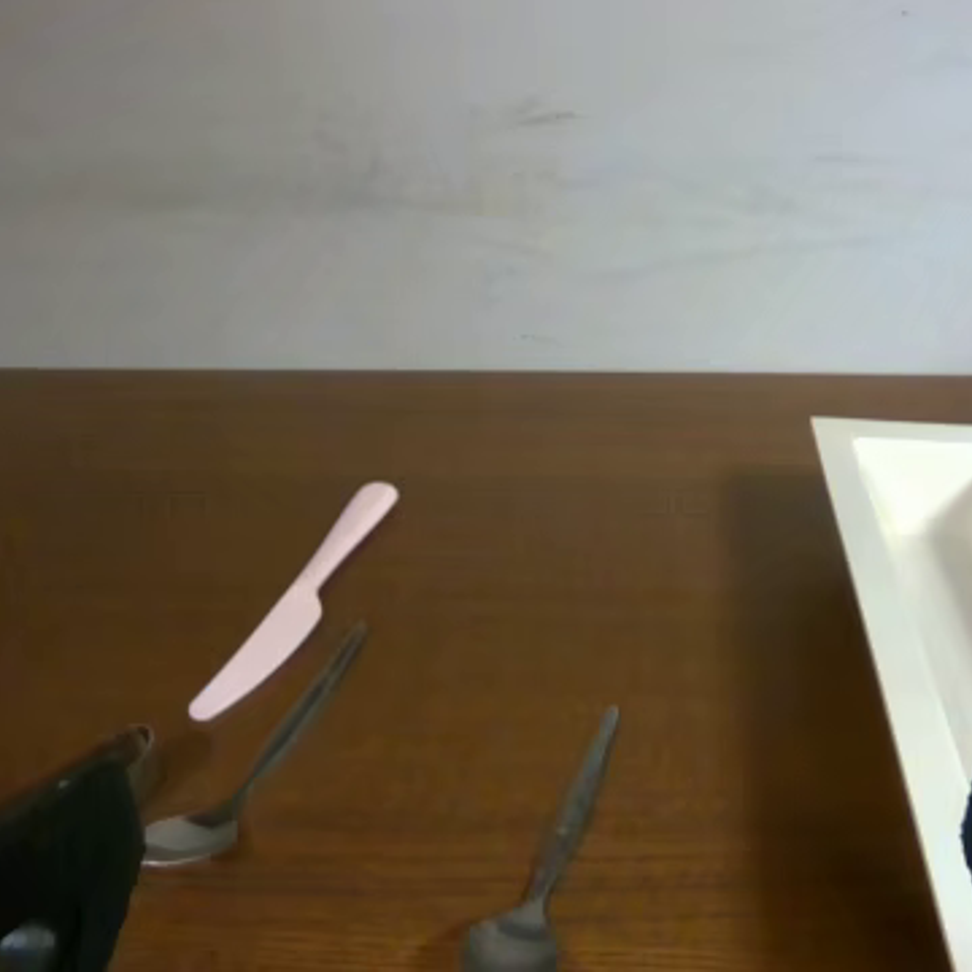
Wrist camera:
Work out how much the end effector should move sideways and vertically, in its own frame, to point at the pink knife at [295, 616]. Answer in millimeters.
Move the gripper 115mm left and 146mm down.

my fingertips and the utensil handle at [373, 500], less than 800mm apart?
Yep

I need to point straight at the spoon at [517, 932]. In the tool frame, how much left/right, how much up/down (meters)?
Move the gripper 0.012m left and 0.158m down.

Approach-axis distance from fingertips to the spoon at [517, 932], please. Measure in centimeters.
10.2cm more.

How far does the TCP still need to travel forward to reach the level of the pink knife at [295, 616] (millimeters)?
Roughly 246mm ahead of the tips.

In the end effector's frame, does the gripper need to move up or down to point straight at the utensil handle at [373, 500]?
Move down.

